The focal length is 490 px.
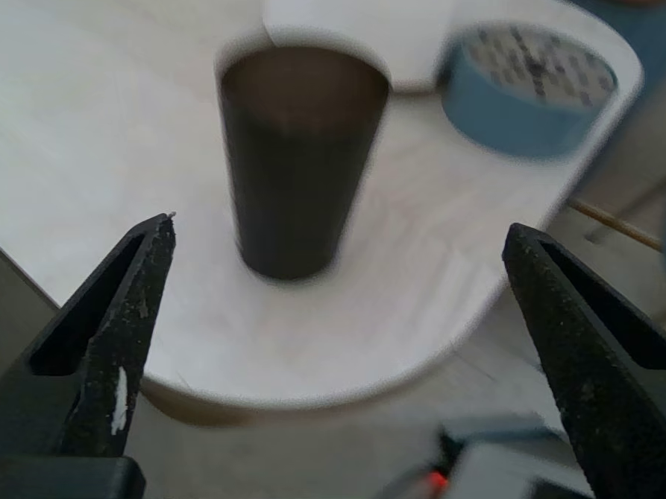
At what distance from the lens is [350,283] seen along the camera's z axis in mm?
300

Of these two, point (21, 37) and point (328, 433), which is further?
point (328, 433)

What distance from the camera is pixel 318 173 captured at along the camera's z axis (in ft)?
0.712

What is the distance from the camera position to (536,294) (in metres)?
0.121

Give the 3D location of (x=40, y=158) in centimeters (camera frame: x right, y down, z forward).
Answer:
(-21.6, -6.8, 34.6)

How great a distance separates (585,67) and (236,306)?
35.2 centimetres

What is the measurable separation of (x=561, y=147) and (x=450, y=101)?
0.326 ft

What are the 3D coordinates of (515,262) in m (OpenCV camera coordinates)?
(0.048, 0.003, 0.134)

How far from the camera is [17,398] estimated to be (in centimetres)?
7.1

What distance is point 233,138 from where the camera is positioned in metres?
0.221

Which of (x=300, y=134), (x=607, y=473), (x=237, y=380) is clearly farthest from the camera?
(x=237, y=380)

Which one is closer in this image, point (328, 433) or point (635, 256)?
point (328, 433)

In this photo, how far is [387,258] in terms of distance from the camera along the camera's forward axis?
31.8 centimetres

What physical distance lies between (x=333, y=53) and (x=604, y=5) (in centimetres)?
116.2

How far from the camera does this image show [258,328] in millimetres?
268

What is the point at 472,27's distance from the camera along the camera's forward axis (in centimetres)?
42.5

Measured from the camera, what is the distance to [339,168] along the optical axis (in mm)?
219

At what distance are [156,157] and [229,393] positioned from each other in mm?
206

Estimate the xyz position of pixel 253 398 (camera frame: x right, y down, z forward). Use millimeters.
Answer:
(-39, 73, 237)

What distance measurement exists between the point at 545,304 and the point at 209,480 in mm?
868

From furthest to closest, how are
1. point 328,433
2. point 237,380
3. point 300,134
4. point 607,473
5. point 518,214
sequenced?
point 328,433
point 518,214
point 237,380
point 300,134
point 607,473

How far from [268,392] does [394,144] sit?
24.5cm
